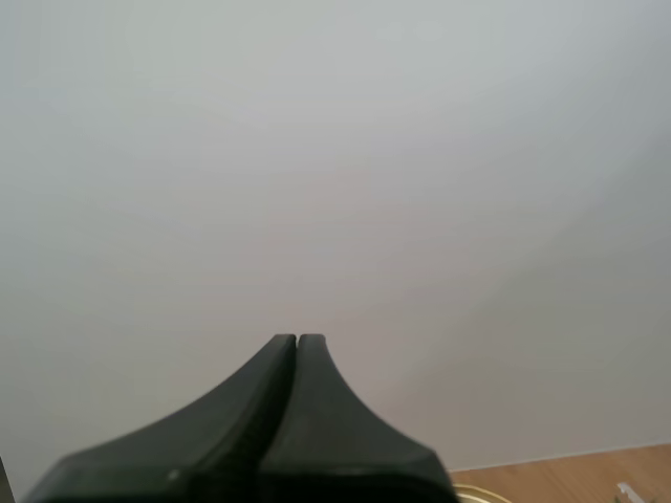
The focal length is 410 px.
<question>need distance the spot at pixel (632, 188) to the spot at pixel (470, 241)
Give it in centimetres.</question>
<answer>about 21.3 cm</answer>
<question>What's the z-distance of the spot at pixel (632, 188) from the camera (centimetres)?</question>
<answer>about 50.5 cm</answer>
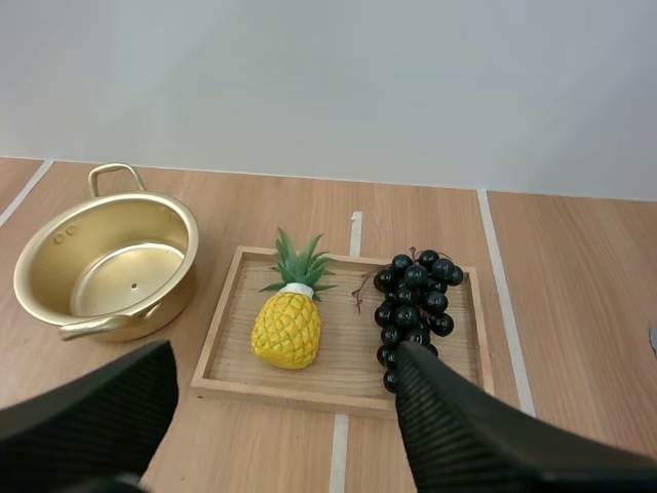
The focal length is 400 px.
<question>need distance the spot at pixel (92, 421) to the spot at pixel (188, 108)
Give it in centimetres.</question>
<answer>about 47.4 cm</answer>
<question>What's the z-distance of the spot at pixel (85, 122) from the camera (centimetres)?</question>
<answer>about 51.8 cm</answer>
